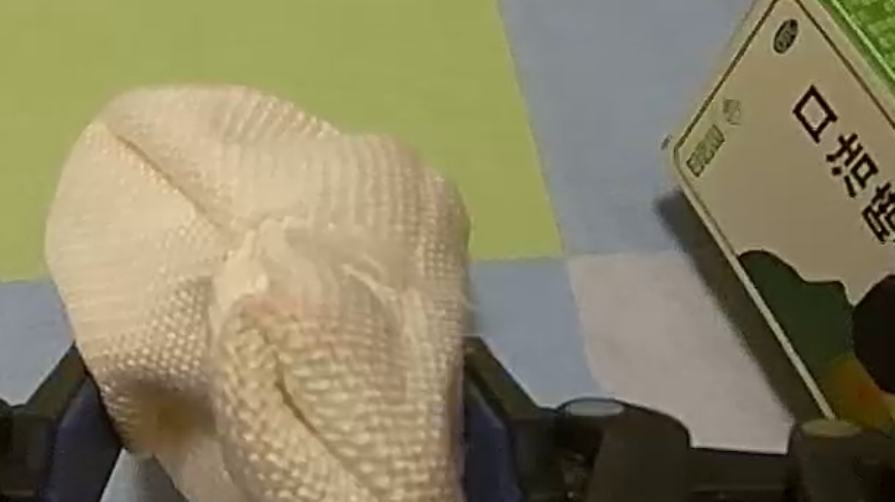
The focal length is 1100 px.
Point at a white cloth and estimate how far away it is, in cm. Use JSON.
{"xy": [274, 306], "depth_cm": 11.6}
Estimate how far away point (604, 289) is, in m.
0.206
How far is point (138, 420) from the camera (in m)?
0.128
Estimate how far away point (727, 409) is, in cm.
19.0
